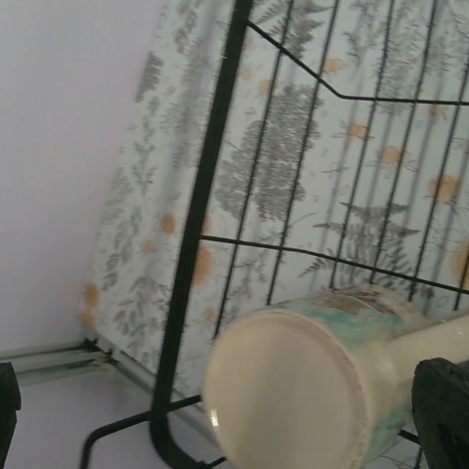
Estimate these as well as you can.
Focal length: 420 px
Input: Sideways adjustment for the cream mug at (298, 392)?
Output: Estimate: 3.5cm right.
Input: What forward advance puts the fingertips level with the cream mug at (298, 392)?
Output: Approx. 5.4cm.
